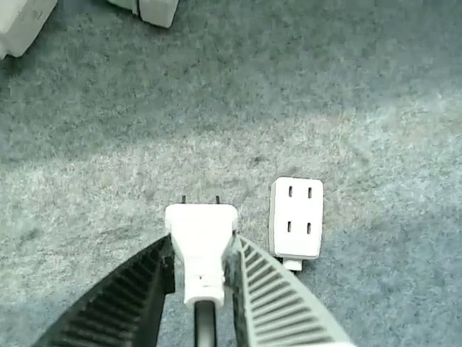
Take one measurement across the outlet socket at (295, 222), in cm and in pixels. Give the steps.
Physical span ≈ 5.7 cm
Edge pixels: (294, 269), (297, 178)
Span in the image = √((297 − 294)² + (269 − 178)²) = 91 px
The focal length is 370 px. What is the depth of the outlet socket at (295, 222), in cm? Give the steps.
Distance from the camera = focal length × physical span / span in the image = 370 × 5.7 / 91 = 23.2 cm
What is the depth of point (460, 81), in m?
0.291
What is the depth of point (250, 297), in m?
0.098
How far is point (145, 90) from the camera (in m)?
0.237
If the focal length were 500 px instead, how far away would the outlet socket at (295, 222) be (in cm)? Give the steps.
Distance from the camera = focal length × physical span / span in the image = 500 × 5.7 / 91 = 31.3 cm
